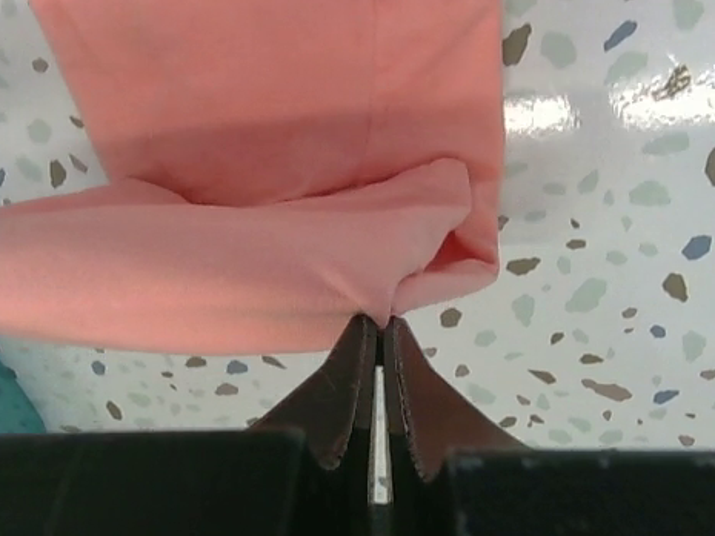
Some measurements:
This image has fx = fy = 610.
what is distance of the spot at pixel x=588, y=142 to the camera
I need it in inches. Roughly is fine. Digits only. 11
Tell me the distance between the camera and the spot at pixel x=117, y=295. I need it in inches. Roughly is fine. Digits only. 7
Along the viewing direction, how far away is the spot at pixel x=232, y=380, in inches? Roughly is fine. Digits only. 18
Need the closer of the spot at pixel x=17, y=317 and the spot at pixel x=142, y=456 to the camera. spot at pixel x=142, y=456
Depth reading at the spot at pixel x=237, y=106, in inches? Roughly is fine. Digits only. 13
